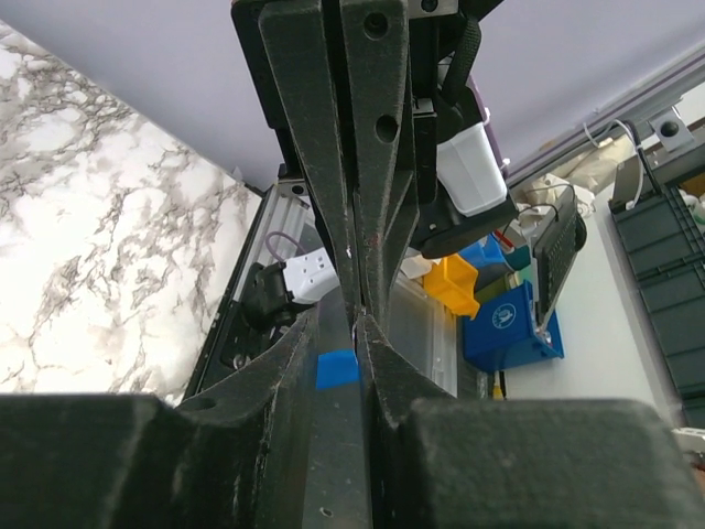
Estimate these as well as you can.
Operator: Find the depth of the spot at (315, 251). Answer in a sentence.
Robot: I'd say 24.0 inches.
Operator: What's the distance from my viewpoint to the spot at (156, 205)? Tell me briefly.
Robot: Looks like 27.9 inches.
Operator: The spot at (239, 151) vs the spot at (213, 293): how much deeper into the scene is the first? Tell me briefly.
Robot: Approximately 5.0 inches.
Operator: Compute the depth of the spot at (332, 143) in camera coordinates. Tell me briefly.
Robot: Close to 6.2 inches.
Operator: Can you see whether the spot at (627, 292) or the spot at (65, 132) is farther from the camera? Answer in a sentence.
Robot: The spot at (627, 292) is the more distant one.
